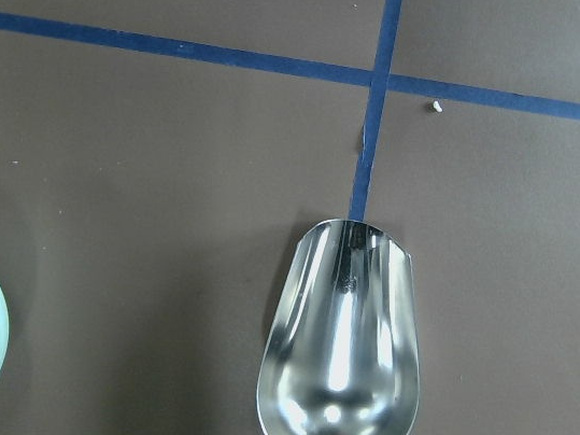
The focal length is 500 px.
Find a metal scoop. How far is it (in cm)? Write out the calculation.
Position in the image: (341, 353)
Edges: (267, 339), (416, 339)
Size in pixels = 416 − 267 = 149 px
Physical size ≈ 9.4 cm
Depth = focal length × physical size / size in pixels = 500 × 9.4 / 149 = 31.5 cm
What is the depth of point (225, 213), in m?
0.315
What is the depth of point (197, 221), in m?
0.314
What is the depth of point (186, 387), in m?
0.328
